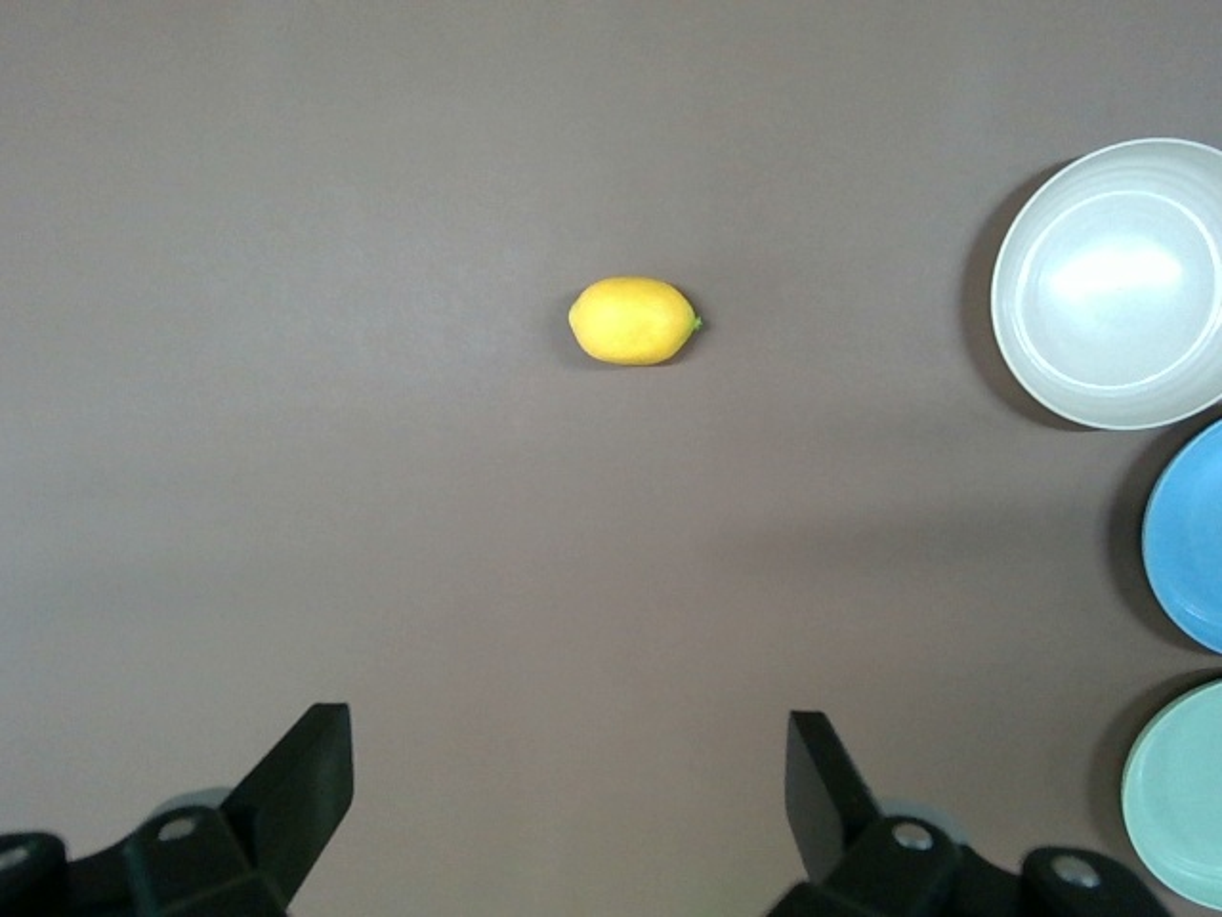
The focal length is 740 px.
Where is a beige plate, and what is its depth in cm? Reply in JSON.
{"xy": [1117, 285], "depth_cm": 52.5}
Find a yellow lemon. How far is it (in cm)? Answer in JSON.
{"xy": [634, 321], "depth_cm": 50.9}
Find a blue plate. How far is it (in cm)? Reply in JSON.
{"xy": [1194, 539], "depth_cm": 54.6}
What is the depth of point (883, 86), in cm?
52.4
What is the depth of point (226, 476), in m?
0.607
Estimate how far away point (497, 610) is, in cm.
60.7
